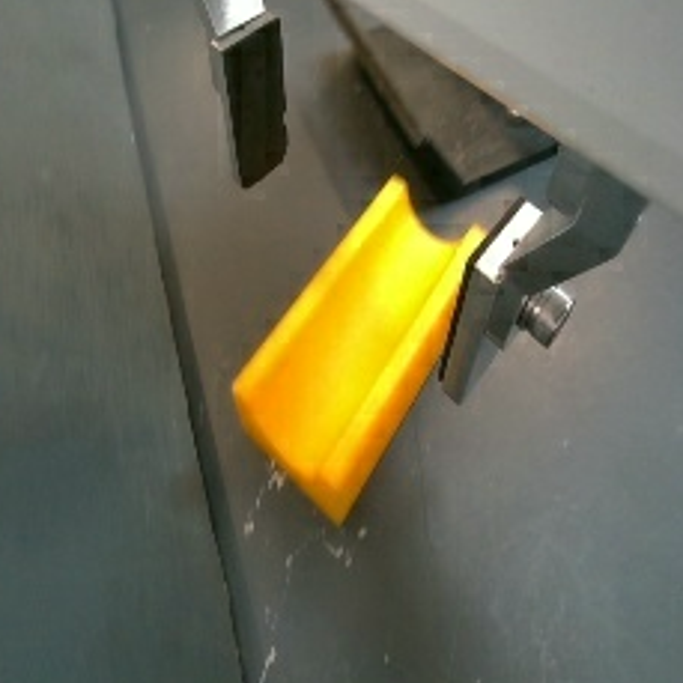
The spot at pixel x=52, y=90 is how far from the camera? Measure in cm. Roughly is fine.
approximately 22 centimetres
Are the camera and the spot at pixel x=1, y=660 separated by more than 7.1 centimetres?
yes
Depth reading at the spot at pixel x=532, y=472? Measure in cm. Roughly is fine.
approximately 17 centimetres
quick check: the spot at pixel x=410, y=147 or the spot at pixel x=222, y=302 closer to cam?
the spot at pixel x=222, y=302
